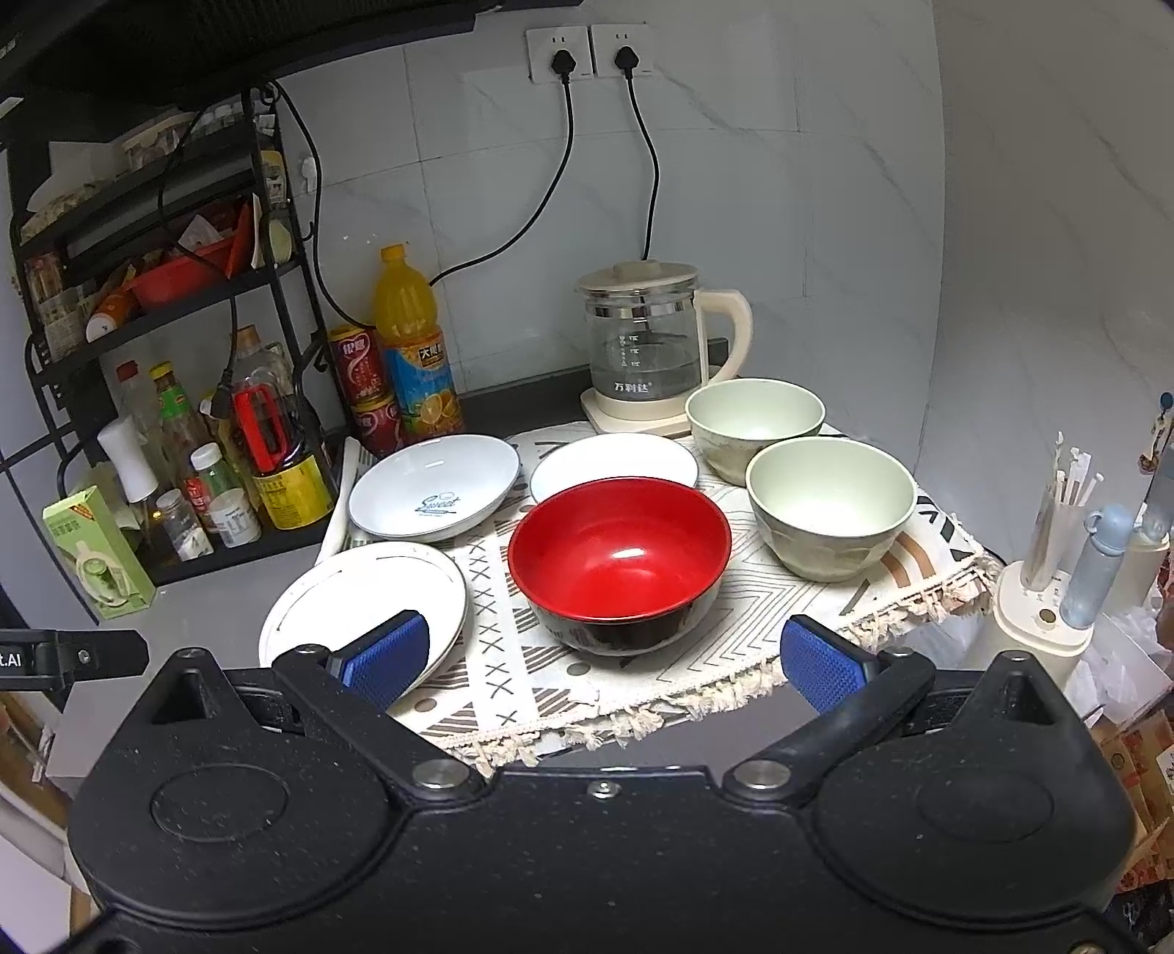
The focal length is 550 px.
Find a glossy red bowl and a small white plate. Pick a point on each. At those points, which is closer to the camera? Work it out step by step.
Glossy red bowl: at (618, 561), depth ≈ 47.6 cm
Small white plate: at (614, 461), depth ≈ 63.7 cm
Compare the depths: 47.6 < 63.7
Closer: glossy red bowl
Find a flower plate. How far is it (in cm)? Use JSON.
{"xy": [352, 594], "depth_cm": 48.3}
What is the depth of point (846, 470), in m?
0.498
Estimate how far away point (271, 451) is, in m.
0.533
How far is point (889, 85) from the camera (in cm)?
70.2
